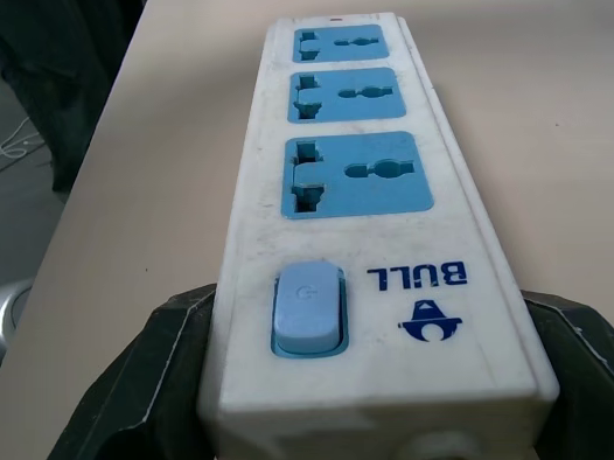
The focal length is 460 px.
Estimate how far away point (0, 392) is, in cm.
11.6
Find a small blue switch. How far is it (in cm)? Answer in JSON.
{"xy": [305, 309], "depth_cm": 7.3}
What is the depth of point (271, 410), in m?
0.067
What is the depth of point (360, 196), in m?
0.096
